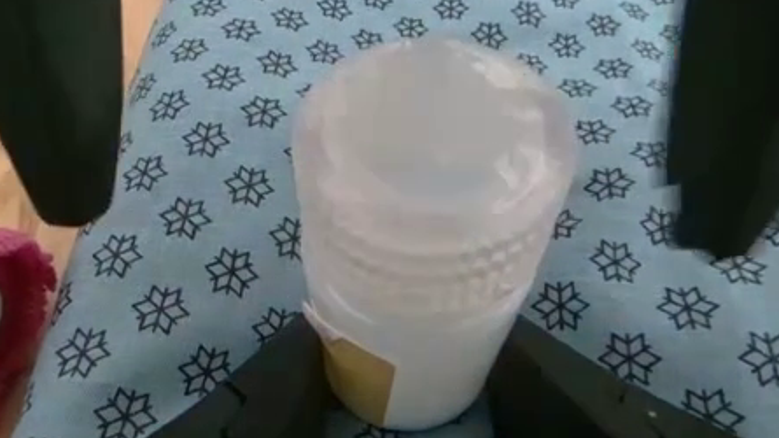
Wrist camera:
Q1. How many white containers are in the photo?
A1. There is one white container.

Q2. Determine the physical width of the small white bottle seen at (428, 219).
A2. About 32 mm.

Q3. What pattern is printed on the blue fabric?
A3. The blue fabric has a repeating pattern of dark snowflake-like shapes.

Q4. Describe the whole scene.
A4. A whitish plastic container with a tan patch near its lower end is seen between dark gripper parts. Behind it is a light blue cloth with a dark printed pattern. Something red and fuzzy shows at the left edge, next to a strip of wood-coloured surface.

